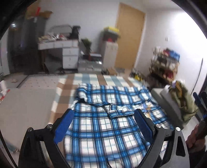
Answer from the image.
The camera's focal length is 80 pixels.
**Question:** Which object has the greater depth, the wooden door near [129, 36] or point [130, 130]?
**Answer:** The wooden door near [129, 36].

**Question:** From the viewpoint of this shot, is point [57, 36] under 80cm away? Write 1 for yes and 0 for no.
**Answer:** 0

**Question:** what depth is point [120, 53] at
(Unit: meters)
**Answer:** 2.047m.

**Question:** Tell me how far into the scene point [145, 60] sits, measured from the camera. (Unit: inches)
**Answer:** 72.6in.

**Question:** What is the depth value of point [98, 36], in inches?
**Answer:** 65.0in.

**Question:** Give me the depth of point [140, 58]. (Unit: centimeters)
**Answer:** 204.2cm.

